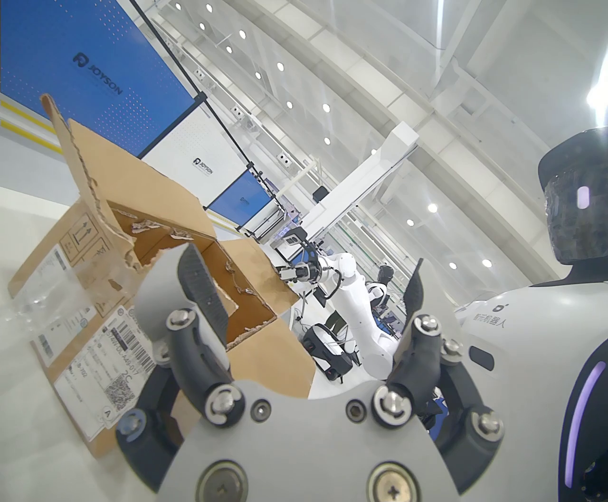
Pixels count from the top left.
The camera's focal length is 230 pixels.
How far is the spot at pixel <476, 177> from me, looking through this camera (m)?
4.35 m
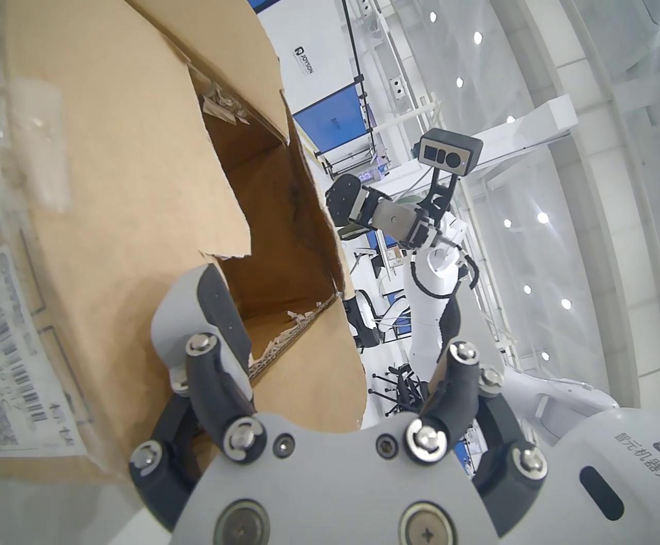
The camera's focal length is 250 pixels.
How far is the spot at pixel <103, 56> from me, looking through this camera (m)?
0.10 m
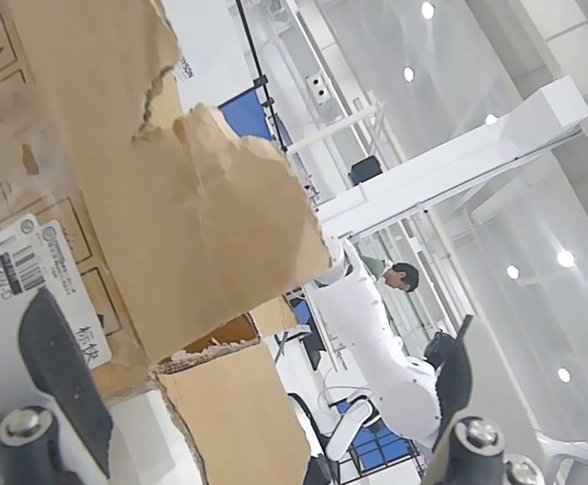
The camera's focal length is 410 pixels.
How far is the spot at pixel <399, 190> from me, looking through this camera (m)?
5.47 m
